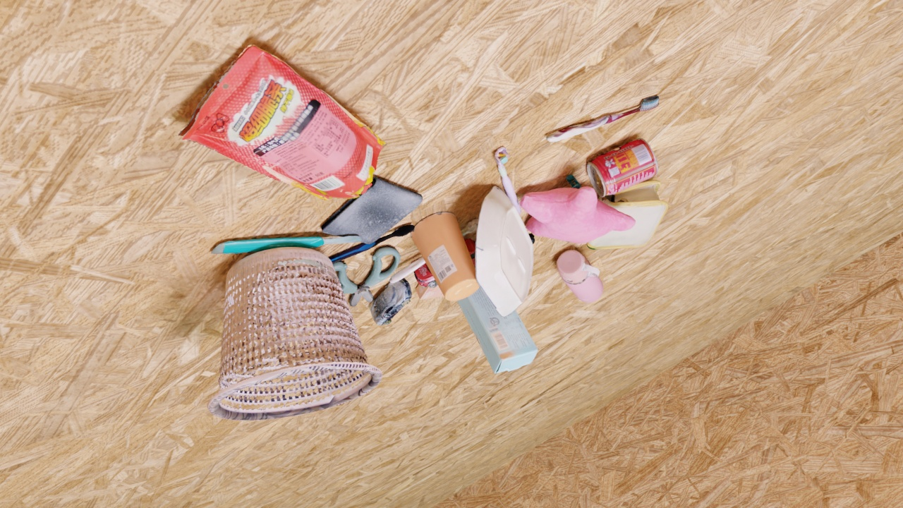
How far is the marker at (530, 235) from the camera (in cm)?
114.8
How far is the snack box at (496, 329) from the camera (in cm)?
115.9
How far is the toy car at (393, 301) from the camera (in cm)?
112.8
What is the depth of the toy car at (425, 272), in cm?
108.4
